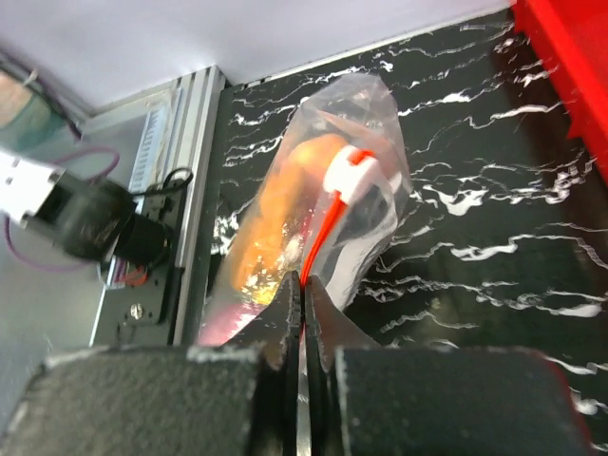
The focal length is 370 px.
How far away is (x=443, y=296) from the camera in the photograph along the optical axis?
1.081ft

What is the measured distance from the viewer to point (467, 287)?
325 mm

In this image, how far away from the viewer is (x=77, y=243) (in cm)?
35.4

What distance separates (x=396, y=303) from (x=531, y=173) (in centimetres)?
17.3

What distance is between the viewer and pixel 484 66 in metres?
0.402

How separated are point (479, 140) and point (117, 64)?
0.569 m

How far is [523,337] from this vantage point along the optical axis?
294 millimetres

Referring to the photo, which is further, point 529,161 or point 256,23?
point 256,23

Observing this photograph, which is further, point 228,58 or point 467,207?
point 228,58

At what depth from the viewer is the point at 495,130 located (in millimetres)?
369

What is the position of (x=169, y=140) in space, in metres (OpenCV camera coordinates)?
(-0.212, -0.141, 0.569)

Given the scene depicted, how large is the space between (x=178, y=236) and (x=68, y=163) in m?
0.344

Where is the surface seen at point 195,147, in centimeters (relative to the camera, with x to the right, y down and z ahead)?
(-16.3, -12.3, 53.9)

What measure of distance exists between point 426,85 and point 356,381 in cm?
44.8

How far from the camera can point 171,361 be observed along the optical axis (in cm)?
3.3

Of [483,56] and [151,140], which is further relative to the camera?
[151,140]

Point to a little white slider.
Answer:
(353, 173)

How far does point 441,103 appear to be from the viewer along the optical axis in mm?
405
